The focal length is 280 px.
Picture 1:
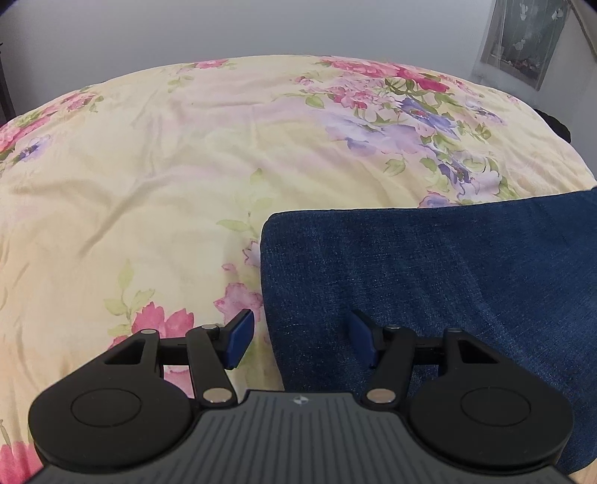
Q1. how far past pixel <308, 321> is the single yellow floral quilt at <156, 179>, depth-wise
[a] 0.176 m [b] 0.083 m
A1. b

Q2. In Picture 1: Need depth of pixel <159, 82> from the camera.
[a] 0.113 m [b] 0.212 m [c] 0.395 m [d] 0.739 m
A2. c

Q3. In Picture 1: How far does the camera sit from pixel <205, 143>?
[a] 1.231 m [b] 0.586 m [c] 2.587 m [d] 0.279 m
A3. d

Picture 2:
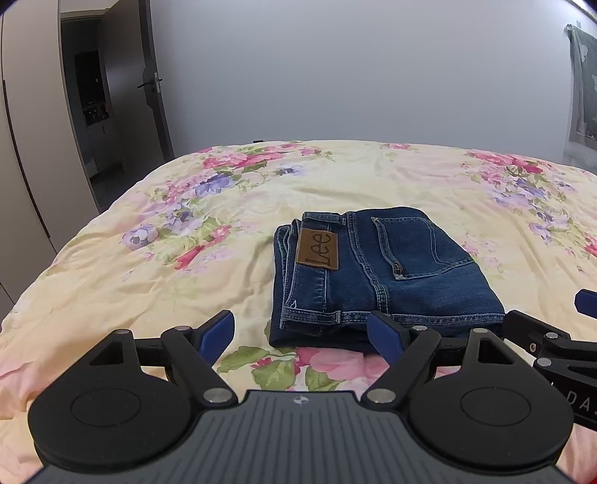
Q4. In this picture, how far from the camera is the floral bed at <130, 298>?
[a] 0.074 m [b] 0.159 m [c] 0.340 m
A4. c

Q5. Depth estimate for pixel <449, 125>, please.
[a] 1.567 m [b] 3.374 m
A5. a

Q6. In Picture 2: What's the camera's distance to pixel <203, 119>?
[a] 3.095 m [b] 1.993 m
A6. b

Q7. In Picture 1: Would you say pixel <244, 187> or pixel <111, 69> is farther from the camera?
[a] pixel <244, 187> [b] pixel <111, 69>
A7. b

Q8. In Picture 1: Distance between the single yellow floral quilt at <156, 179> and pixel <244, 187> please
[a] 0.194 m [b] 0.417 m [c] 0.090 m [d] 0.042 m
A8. c

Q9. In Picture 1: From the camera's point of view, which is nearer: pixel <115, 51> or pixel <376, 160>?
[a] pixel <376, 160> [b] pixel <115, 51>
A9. a

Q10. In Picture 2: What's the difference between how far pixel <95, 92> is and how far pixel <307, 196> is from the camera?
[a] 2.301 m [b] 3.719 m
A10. a

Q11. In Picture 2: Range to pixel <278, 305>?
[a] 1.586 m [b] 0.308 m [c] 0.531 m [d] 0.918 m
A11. b

